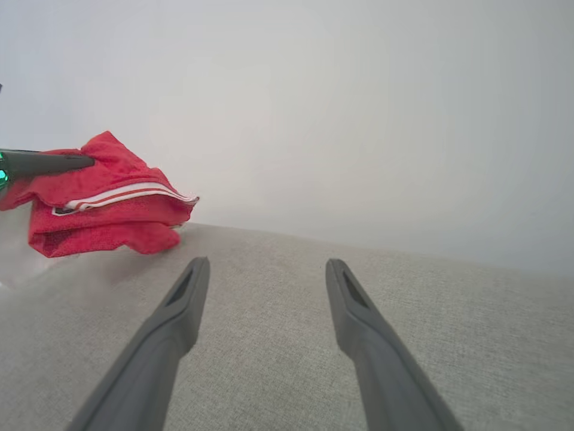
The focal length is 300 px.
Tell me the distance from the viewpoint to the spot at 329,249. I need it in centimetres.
34.8 centimeters
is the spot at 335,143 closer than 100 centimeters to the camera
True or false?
true
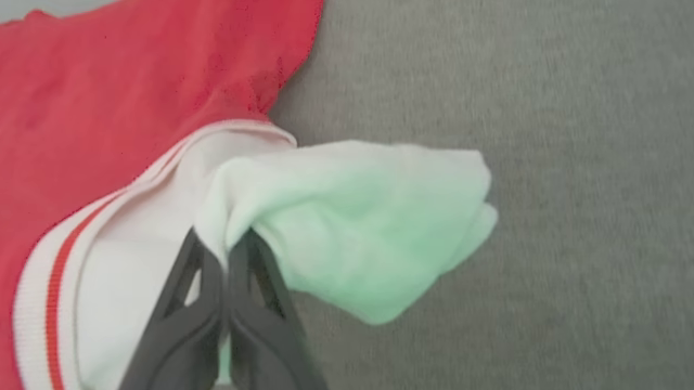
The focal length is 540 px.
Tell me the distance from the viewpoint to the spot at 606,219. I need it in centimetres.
24.5 centimeters
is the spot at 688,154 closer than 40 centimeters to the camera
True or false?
true
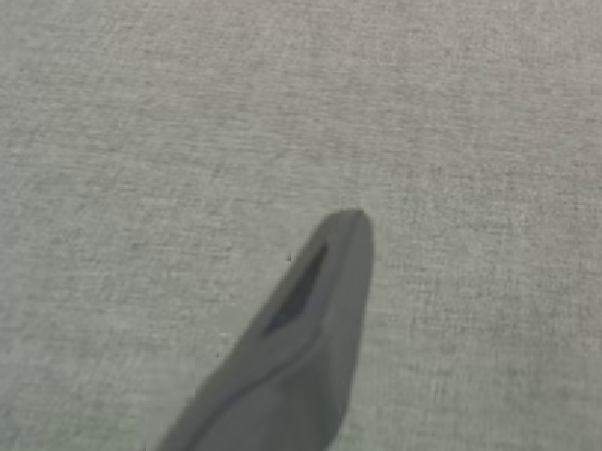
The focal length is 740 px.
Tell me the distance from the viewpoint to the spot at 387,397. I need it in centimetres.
15.8 centimeters
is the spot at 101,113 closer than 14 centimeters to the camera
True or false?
false
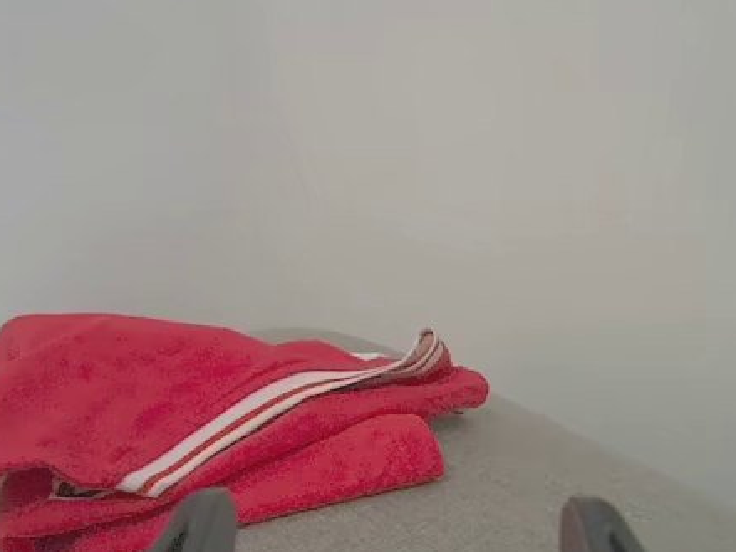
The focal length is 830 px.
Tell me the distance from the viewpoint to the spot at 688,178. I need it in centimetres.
55.3 centimeters
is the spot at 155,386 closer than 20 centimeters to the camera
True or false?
false
